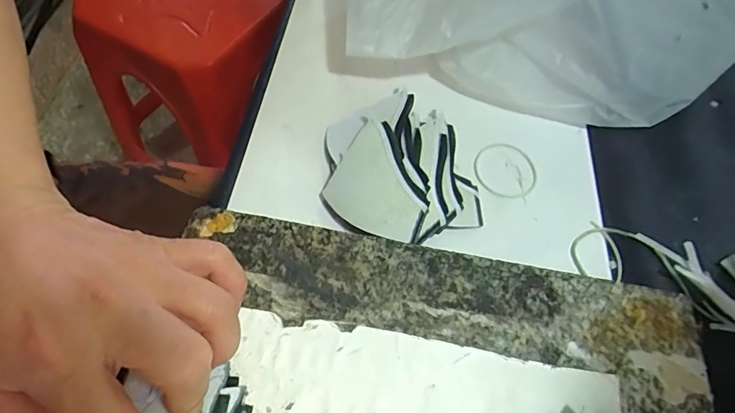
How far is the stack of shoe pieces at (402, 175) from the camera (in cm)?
32.0
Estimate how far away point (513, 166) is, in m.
0.340
